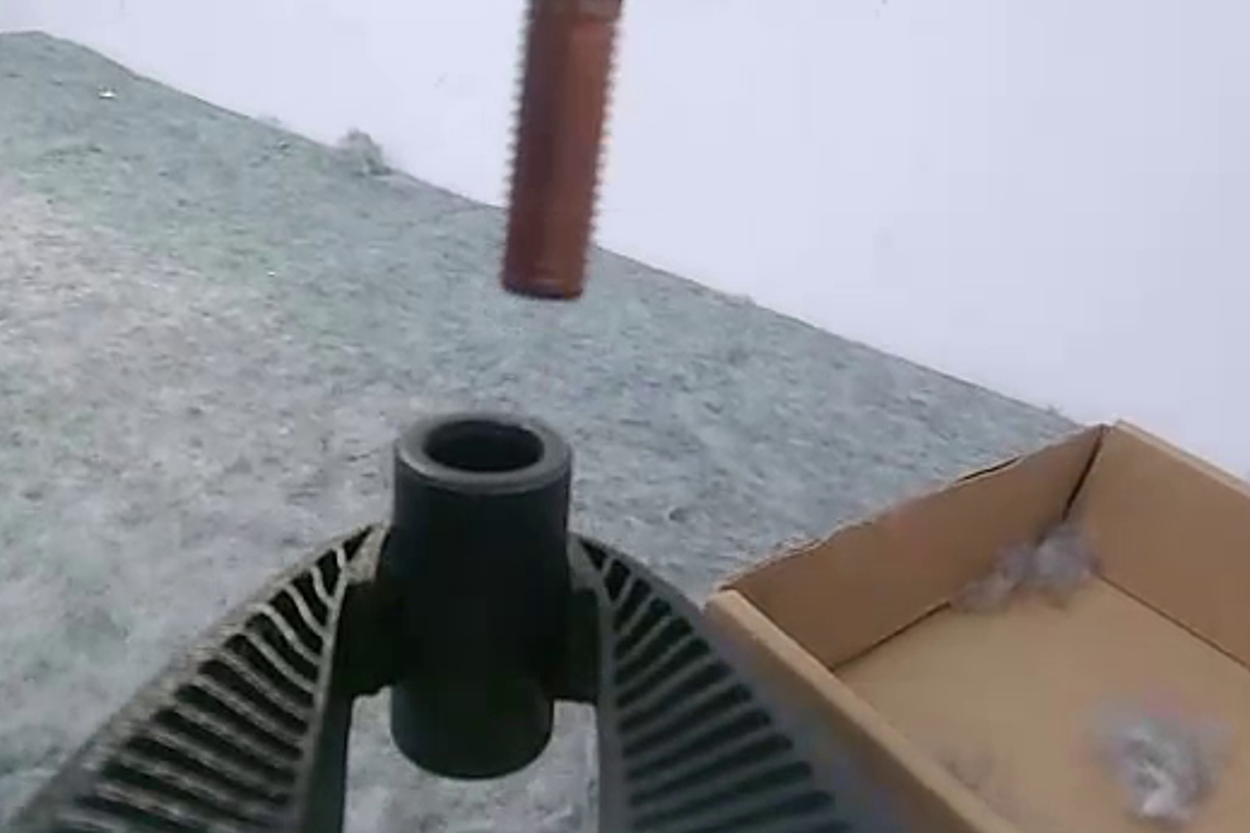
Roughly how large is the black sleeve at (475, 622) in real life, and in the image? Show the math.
Physical size ≈ 4.0 cm
Endpoints: (475, 412), (475, 778)
Size in pixels = 778 − 412 = 366 px
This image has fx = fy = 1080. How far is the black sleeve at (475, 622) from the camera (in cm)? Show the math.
Distance = focal length × physical size ÷ size in pixels = 1080 × 4.0 ÷ 366 = 11.8 cm
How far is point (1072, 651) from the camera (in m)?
0.242
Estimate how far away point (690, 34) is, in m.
0.376
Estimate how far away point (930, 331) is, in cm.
36.9
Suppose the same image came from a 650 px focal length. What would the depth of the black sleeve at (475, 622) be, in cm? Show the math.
Distance = focal length × physical size ÷ size in pixels = 650 × 4.0 ÷ 366 = 7.1 cm
